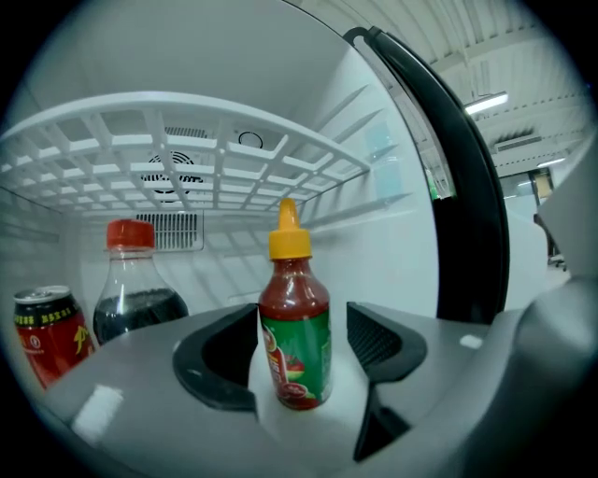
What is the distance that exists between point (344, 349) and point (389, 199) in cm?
15.6

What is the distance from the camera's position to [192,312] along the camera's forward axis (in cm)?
14.3

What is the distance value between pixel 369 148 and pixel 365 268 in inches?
4.01

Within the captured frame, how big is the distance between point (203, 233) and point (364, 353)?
206mm

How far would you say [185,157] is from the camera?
0.148 metres

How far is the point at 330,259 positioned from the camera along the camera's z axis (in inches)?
5.63

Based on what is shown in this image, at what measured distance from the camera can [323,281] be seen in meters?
0.151

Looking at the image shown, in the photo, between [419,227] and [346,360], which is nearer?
[419,227]

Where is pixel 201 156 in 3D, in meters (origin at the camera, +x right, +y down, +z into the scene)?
(-0.147, -0.115, 0.165)

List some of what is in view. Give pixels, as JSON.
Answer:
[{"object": "bottle", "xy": [296, 346]}]

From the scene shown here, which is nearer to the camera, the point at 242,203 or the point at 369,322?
the point at 369,322

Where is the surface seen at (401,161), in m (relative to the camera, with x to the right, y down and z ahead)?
(0.072, -0.054, 0.084)

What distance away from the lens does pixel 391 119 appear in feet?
0.275

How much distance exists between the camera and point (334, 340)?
137 mm

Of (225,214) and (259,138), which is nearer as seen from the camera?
(225,214)

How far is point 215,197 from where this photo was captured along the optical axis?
132 mm

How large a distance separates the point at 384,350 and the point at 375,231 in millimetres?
82

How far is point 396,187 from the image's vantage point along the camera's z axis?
8.9cm
